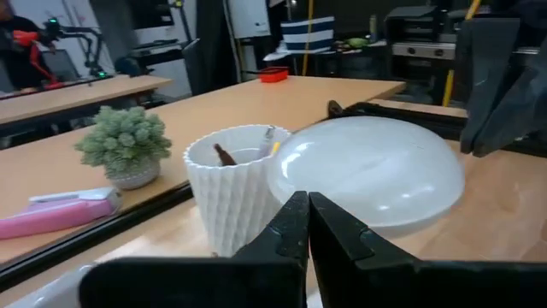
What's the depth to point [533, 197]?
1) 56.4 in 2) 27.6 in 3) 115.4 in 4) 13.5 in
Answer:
4)
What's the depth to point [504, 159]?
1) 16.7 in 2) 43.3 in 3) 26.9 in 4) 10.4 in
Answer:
1)
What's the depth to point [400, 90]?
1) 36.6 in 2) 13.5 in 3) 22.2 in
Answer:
1)
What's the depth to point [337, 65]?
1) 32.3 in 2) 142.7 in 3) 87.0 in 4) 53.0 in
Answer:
3)
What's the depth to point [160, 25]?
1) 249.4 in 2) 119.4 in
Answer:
2)
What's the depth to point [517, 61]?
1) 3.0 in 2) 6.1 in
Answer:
2)
